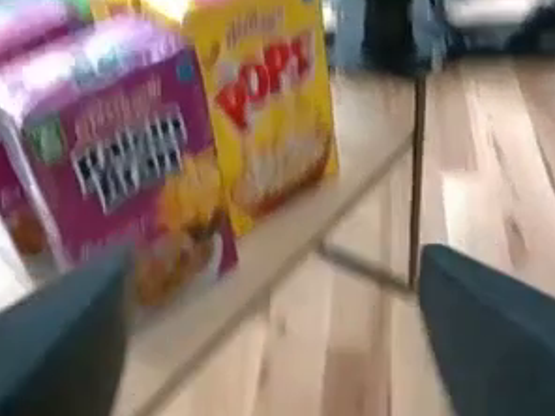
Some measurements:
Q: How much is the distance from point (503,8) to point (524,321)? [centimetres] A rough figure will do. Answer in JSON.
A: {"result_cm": 78}
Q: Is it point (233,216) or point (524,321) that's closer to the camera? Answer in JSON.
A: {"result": "point (524,321)"}
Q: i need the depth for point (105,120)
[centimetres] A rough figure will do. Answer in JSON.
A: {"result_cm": 21}
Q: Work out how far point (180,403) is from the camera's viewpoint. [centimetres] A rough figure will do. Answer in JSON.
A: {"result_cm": 41}
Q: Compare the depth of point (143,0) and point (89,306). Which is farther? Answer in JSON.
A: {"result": "point (143,0)"}
